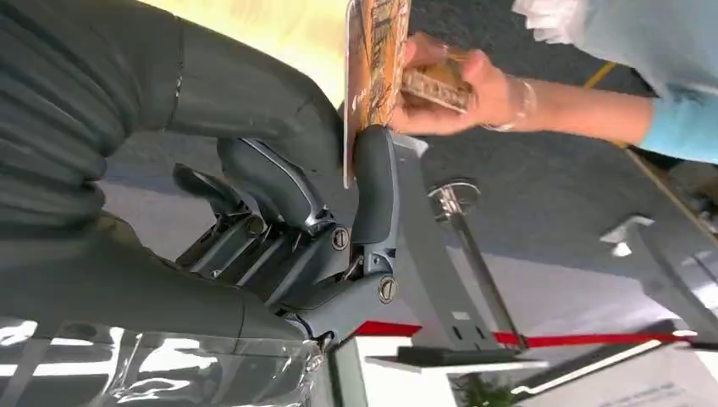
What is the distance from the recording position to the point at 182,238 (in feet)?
6.247

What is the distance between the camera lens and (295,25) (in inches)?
19.54

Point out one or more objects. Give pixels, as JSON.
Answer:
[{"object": "orange printed card", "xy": [372, 75]}]

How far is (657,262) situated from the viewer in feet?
8.637

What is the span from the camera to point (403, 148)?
1.662 m

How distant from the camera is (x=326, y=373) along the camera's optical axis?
11.946 feet

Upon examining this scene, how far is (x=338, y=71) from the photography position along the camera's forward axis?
0.562m

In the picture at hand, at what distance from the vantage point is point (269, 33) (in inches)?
19.59

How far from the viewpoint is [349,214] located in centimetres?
205.3

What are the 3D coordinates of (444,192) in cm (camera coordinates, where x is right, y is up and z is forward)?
(47.1, 7.9, 201.7)
